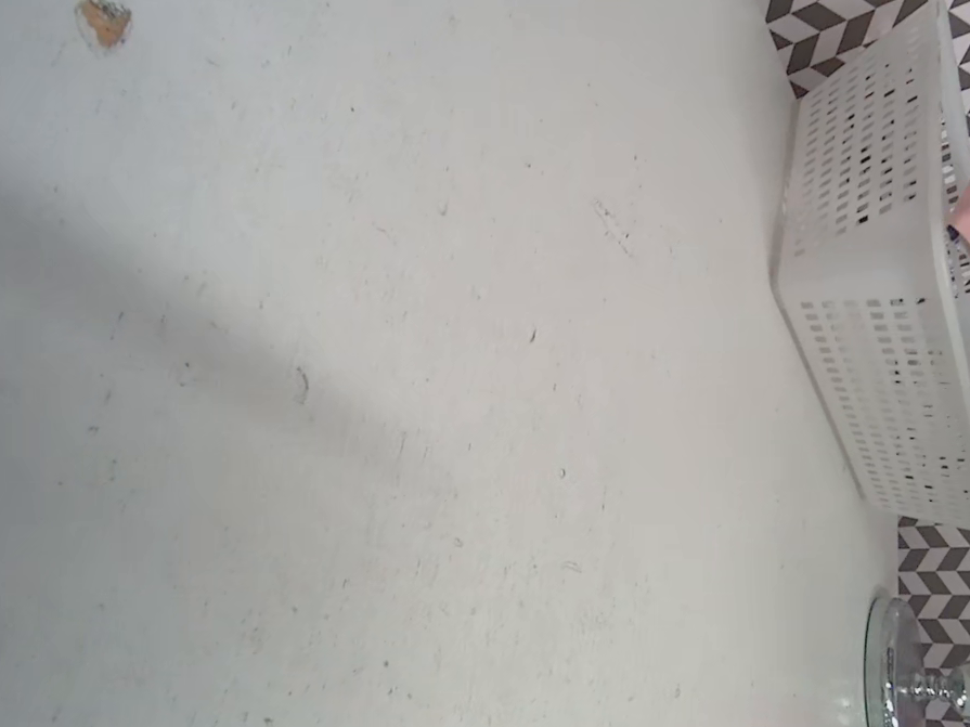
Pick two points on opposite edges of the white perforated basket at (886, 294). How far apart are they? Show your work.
Real span ≈ 35.1 cm
Opposite edges: (848, 61), (919, 519)
Span in the image = √((919 - 848)² + (519 - 61)²) = 463 px
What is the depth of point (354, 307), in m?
0.20
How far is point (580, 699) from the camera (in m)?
0.27
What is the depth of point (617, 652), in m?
0.30
